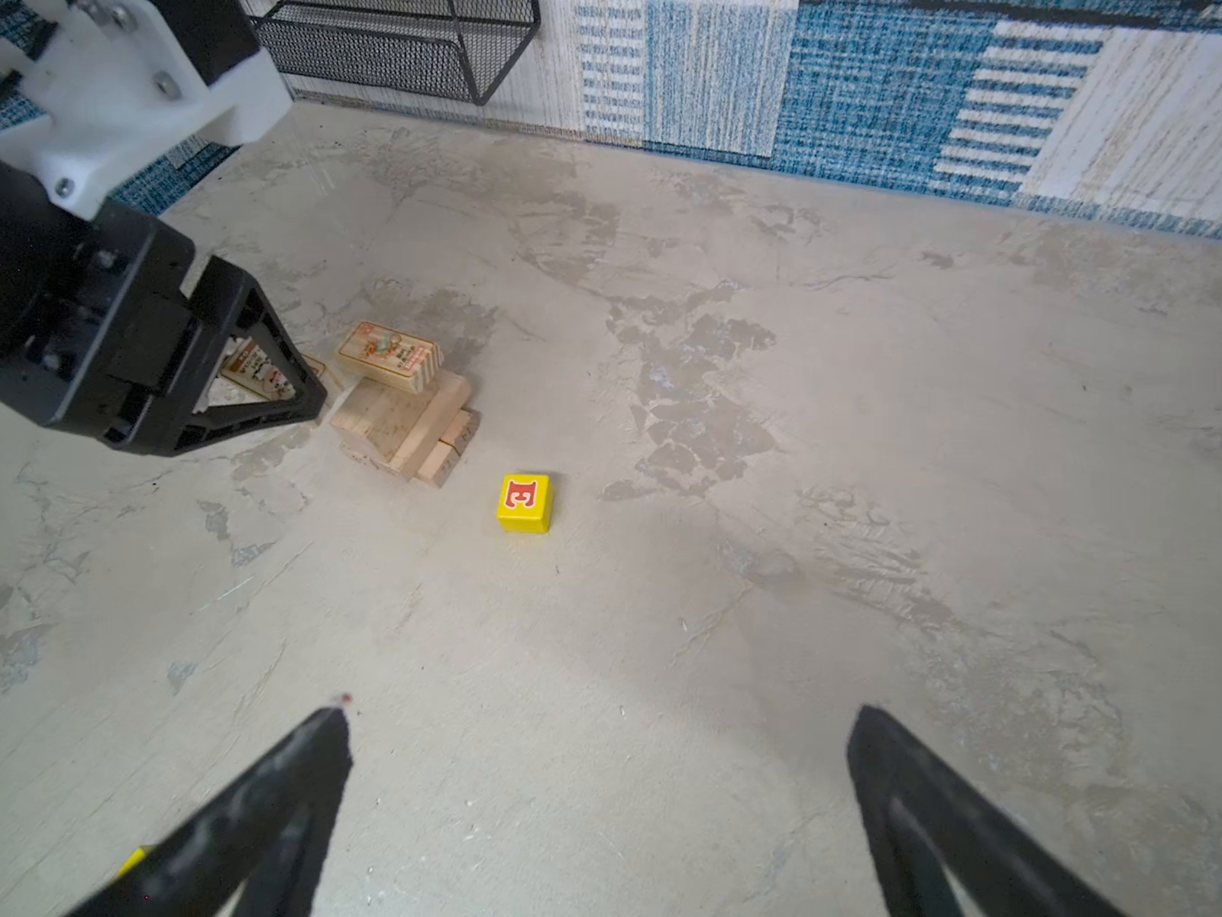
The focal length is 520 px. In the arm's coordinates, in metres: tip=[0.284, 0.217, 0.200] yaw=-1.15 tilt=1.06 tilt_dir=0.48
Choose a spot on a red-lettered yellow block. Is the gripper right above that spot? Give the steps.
Red-lettered yellow block: at (525, 507)
Spot straight below the gripper: (637, 792)
Gap right in the image ≈ -0.059 m
Gap up in the image ≈ 0.135 m
Image right, in the arm's axes = (cos(yaw), sin(yaw)) = (cos(-1.15), sin(-1.15)) = (0.408, -0.913)
Image up, in the arm's axes = (-sin(yaw), cos(yaw)) = (0.913, 0.408)
Move = gap right × image right + gap up × image up = -0.059 × (0.408, -0.913) + 0.135 × (0.913, 0.408) = (0.099, 0.109) m
Goal = tip + move = (0.284, 0.217) + (0.099, 0.109) = (0.383, 0.326) m
Distance to move = √(0.099² + 0.109²) = 0.147 m
Lined up (within 0.02 m)? 0.147 ≥ 0.02, so no
